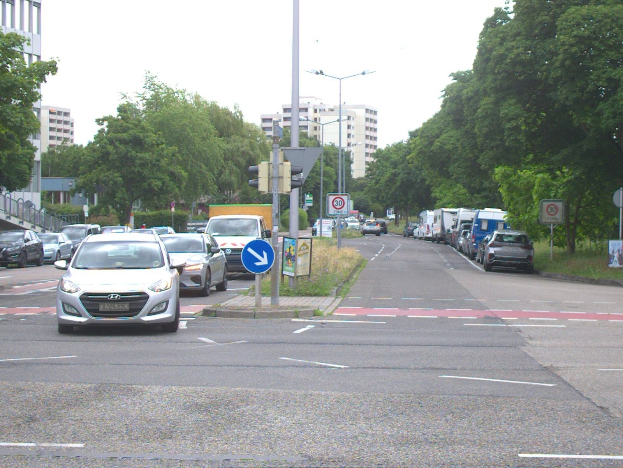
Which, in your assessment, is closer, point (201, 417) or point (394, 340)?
point (201, 417)

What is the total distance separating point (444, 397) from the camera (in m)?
11.6

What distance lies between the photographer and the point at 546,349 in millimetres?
16779

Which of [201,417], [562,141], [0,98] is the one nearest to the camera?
[201,417]

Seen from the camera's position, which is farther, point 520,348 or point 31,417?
point 520,348

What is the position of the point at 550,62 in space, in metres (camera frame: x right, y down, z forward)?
(7.94, -5.64, 44.43)

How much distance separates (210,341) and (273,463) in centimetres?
975

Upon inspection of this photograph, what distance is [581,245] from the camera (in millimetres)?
57222

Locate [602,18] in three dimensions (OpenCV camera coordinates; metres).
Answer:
(9.28, -6.84, 42.66)

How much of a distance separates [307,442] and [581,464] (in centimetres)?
184

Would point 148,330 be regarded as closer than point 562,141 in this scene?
Yes

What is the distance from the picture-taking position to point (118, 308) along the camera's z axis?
1910 cm

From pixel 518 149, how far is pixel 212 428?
38023 millimetres

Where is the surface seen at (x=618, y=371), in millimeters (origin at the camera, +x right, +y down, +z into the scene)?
(3211, 1420, 13976)

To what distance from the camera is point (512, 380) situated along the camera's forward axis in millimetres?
12898

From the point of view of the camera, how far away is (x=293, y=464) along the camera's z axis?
26.8 ft

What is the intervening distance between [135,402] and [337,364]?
13.8 ft

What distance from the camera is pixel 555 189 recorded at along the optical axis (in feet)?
181

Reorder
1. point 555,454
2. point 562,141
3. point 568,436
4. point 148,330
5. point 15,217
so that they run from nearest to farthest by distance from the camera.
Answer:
point 555,454 < point 568,436 < point 148,330 < point 562,141 < point 15,217

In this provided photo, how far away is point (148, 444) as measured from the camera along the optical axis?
880 cm

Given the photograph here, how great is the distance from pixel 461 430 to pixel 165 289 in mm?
10447

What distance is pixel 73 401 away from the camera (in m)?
11.0

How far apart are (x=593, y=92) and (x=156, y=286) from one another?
2702 centimetres
